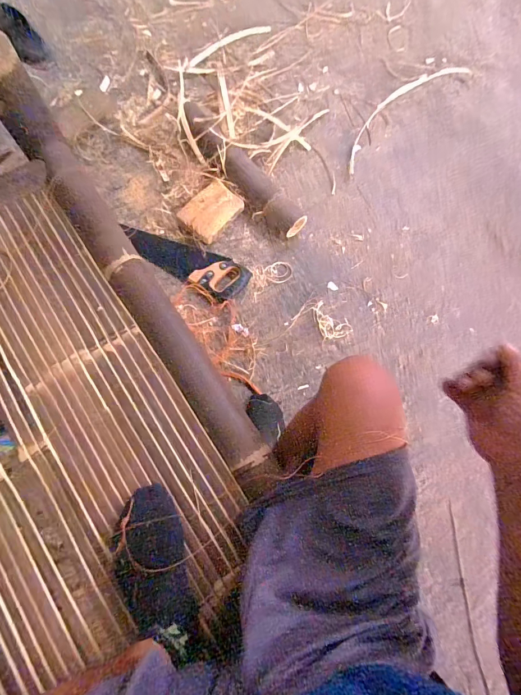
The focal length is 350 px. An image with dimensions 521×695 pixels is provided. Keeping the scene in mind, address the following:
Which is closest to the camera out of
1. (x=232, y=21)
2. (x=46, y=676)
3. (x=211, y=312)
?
(x=46, y=676)

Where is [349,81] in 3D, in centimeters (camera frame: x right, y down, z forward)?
(29.0, -86.7, 113.7)

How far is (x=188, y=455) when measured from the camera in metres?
0.53

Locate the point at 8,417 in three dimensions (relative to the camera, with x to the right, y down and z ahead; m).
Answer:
(-0.380, 0.106, 0.526)

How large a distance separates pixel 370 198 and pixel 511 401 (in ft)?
2.81

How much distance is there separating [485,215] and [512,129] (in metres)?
0.37

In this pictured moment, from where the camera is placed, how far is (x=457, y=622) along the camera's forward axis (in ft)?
2.63

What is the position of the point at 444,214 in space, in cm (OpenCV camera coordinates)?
(57.0, -41.4, 108.2)

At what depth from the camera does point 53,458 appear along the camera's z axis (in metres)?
0.52

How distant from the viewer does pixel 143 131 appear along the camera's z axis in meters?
1.06

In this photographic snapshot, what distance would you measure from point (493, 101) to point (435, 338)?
0.89m

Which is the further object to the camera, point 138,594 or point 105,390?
point 105,390

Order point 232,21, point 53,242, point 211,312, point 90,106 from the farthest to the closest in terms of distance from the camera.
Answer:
1. point 232,21
2. point 90,106
3. point 211,312
4. point 53,242

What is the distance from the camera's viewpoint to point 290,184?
3.501 feet

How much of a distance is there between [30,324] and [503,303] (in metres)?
1.19

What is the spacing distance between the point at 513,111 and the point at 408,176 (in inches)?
18.53

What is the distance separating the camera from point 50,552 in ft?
1.60

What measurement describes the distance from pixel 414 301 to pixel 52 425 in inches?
36.38

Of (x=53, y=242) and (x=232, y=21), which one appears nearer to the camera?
(x=53, y=242)

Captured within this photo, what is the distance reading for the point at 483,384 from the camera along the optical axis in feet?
1.30

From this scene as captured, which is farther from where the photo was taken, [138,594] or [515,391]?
[138,594]

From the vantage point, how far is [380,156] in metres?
1.10

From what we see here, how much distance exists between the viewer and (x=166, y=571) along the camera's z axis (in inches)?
18.93
